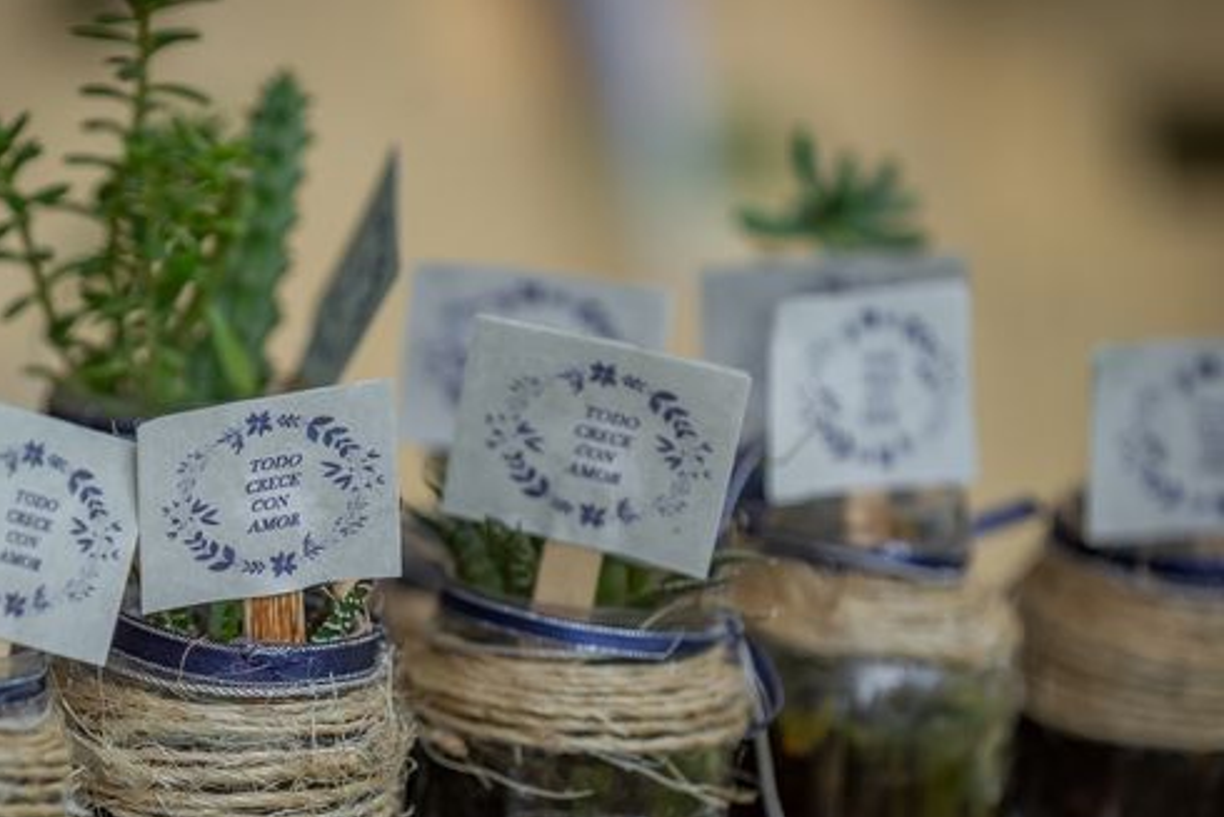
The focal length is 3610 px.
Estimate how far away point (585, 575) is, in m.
0.70
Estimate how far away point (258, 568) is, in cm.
64.2
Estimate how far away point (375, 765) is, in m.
0.66
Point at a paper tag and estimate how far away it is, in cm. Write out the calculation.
Pixel: (595, 443)
Edge pixels: (460, 406), (728, 480)
Size in pixels = sqrt((728 - 460)**2 + (480 - 406)**2) = 278 px
Physical size ~ 5.3 cm
Distance = focal length * physical size / size in pixels = 3610 * 5.3 / 278 = 68.8 cm
